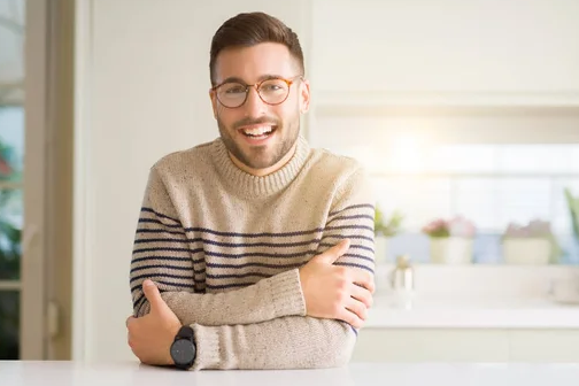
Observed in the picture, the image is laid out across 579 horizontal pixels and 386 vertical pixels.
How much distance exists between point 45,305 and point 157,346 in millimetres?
1703

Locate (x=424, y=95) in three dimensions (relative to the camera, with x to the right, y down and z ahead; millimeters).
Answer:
(479, -345, 2897)

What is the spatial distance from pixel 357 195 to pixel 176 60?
1.30 meters

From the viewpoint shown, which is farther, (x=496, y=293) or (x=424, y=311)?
(x=496, y=293)

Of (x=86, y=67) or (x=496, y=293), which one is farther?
(x=496, y=293)

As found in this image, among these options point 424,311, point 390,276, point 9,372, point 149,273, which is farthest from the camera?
point 390,276

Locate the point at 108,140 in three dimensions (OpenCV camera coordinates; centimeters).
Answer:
(-59, -17, 267)

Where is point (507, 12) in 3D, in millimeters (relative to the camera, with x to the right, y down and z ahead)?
(787, -654, 2955)

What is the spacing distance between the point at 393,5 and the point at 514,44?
0.46m

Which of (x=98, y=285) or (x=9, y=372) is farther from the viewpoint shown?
(x=98, y=285)

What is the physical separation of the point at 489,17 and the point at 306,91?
158cm

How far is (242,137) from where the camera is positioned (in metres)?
1.50

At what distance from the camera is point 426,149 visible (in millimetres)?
3259

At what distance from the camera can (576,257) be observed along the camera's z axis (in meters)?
3.23

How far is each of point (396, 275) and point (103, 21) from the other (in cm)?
134

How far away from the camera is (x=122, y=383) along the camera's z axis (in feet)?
3.72

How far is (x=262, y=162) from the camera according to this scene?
60.7 inches

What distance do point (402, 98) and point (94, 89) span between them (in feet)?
3.50

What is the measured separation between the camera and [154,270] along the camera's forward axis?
1.50 meters

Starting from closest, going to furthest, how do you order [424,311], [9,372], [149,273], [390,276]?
[9,372], [149,273], [424,311], [390,276]

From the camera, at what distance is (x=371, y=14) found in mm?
2987

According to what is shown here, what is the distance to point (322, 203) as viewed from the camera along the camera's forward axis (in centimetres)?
155

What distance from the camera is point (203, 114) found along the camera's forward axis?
266cm
